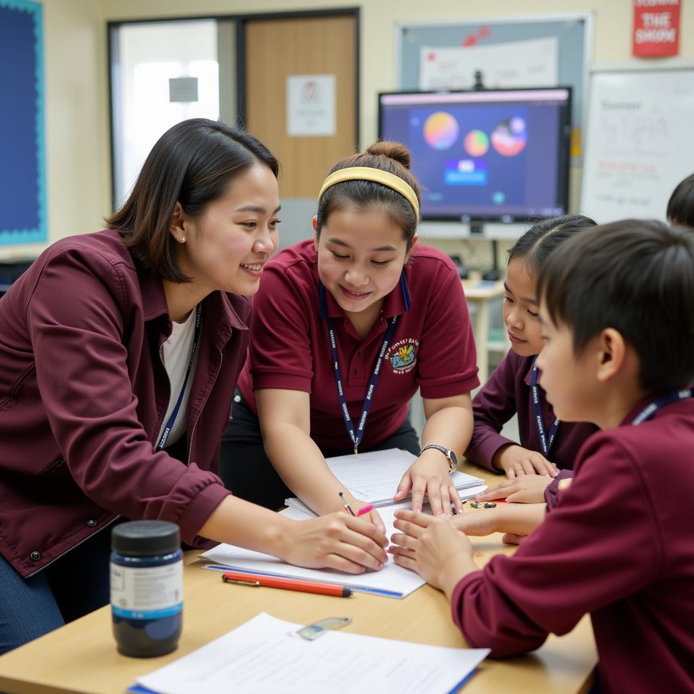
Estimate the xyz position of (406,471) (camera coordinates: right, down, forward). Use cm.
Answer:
(11, 24, 166)

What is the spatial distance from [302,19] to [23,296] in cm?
470

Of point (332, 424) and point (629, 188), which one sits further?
point (629, 188)

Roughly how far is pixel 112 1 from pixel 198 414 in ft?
17.4

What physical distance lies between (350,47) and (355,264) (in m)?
4.23

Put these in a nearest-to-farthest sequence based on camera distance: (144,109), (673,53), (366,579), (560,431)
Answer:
1. (366,579)
2. (560,431)
3. (673,53)
4. (144,109)

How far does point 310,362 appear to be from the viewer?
5.90ft

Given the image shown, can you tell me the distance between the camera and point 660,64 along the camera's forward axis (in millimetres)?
4836

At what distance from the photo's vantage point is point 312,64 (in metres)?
5.66

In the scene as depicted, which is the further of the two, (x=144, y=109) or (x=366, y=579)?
(x=144, y=109)

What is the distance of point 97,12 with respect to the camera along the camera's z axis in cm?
607

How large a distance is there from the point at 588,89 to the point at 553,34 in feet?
1.31

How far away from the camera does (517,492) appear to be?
5.07ft

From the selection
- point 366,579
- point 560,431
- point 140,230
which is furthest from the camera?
point 560,431

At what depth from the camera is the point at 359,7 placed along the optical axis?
544cm

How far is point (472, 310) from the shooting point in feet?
14.8

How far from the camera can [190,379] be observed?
162 cm

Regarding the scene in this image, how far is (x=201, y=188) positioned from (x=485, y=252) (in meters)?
4.01

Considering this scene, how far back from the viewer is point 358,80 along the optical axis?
5.49 metres

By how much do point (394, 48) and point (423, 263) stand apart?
12.7 ft

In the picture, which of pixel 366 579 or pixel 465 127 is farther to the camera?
pixel 465 127

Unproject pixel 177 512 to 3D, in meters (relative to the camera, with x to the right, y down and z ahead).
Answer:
(-0.24, 0.23, 1.21)

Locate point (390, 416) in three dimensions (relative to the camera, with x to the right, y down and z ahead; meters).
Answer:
(0.10, 0.17, 2.09)
